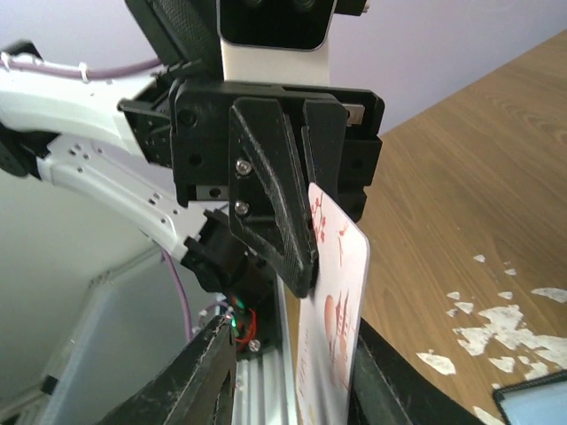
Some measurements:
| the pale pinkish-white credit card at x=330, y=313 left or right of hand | Right |
